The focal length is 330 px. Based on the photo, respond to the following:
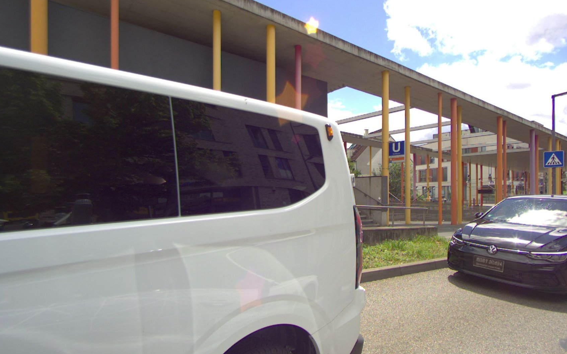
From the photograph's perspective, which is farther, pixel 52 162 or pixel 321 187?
pixel 321 187

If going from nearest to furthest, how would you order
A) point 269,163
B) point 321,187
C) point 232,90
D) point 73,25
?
point 73,25 → point 232,90 → point 269,163 → point 321,187

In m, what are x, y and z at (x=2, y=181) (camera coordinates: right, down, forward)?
(-0.93, 0.02, 1.09)

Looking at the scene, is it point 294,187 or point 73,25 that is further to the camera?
point 294,187

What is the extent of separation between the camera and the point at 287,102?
1949 millimetres

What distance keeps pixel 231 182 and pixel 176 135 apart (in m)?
0.33

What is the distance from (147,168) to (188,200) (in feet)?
0.83

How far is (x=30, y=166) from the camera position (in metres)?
1.09

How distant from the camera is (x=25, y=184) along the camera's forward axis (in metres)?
1.11

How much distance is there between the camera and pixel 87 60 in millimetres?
1348

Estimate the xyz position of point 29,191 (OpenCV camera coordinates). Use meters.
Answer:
(-0.86, 0.05, 1.12)

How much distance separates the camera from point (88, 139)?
1.25 metres

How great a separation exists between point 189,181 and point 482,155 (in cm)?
4626

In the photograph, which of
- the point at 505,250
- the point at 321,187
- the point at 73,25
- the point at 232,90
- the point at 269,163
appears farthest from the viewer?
the point at 505,250

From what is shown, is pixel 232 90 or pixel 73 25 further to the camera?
pixel 232 90

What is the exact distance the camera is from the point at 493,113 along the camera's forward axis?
20.8 meters

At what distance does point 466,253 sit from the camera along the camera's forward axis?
203 inches

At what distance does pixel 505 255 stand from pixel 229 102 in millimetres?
5033

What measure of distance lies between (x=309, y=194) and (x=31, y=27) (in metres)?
1.40

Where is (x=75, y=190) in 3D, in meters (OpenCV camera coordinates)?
(-0.78, 0.05, 1.24)

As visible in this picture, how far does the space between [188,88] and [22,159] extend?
2.16ft

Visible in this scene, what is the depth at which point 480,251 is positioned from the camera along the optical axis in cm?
495

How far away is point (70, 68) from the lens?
50.3 inches
